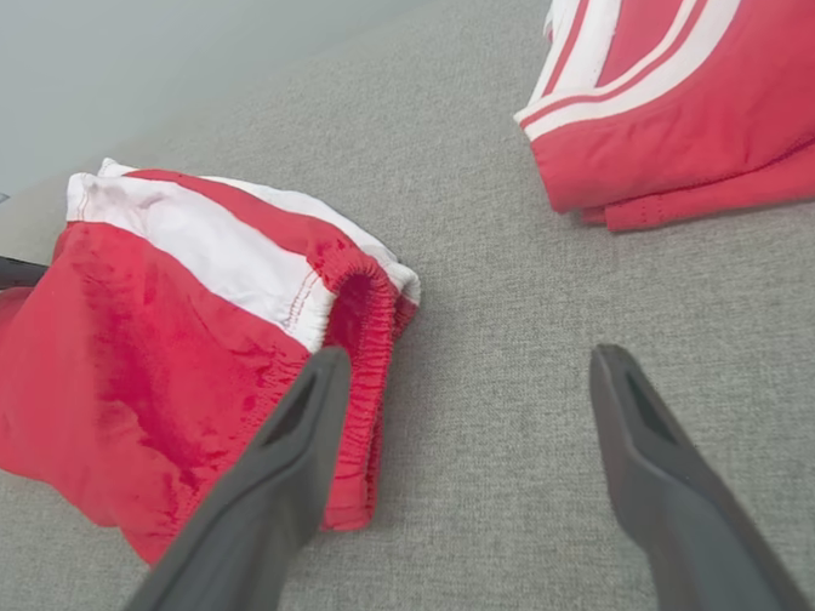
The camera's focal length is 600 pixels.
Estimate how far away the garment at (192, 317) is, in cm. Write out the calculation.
Real size ≈ 14.5 cm
Endpoints: (141, 557), (222, 179)
Apparent size = √((222 − 141)² + (557 − 179)²) = 387 px
Distance from the camera = focal length × real size / apparent size = 600 × 14.5 / 387 = 22.5 cm
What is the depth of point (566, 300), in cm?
19.9
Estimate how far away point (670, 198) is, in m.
0.19
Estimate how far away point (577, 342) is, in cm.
18.9
